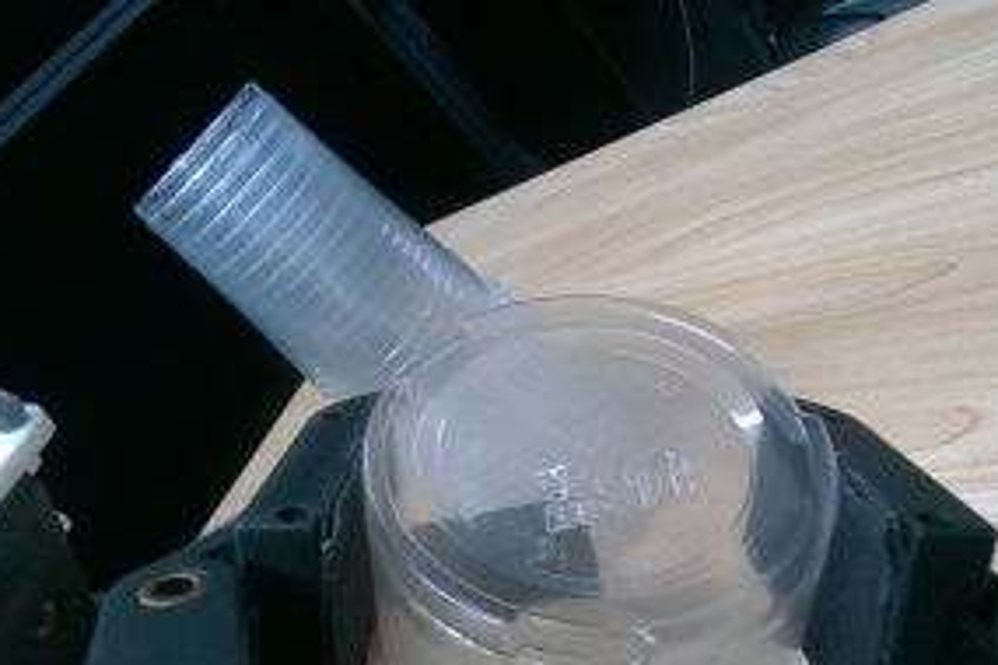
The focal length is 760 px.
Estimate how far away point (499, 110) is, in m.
1.58
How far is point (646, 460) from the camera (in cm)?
9.0
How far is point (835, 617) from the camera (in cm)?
8.6
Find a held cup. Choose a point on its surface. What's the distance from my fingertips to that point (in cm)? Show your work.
Where the fingertips would meet: at (559, 463), depth ≈ 11.2 cm
Held cup: at (320, 264), depth ≈ 20.9 cm
Ahead = object depth − fingertip depth = 20.9 − 11.2 = 9.7 cm
Right of the fingertips ≈ -5.8 cm
Down from the fingertips ≈ -4.9 cm
Straight-line distance = √(ahead² + right² + down²) = √(9.7² + (-5.8)² + (-4.9)²) = 12.3 cm
